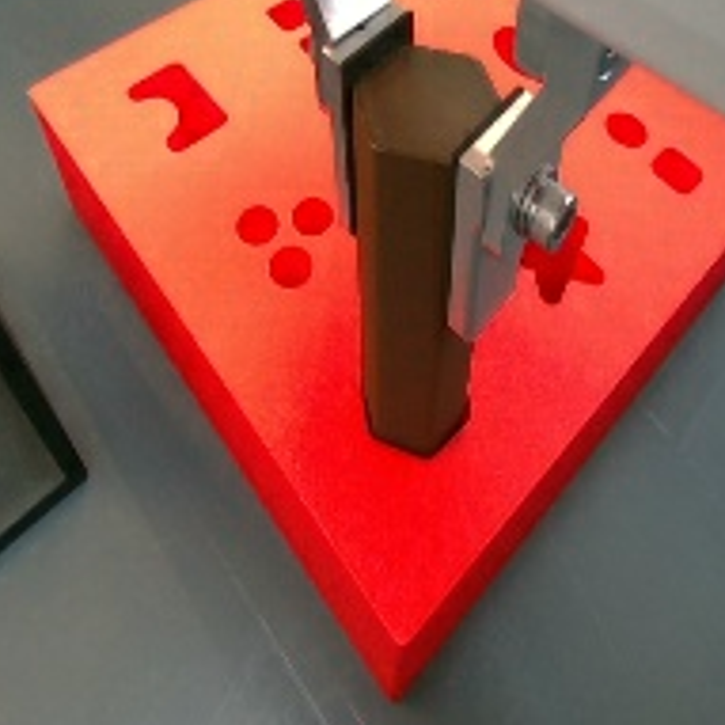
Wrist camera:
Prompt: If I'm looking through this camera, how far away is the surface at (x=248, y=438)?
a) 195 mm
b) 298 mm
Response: a

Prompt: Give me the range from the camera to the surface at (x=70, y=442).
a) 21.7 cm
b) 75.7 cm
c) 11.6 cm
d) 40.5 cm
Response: a

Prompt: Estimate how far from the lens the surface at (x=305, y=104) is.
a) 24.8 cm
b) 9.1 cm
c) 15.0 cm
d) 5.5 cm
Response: a

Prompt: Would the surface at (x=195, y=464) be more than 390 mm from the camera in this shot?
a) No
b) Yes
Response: a

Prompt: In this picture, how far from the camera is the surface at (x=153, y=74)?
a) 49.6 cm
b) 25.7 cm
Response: b

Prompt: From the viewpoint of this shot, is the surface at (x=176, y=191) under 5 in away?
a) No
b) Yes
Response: a

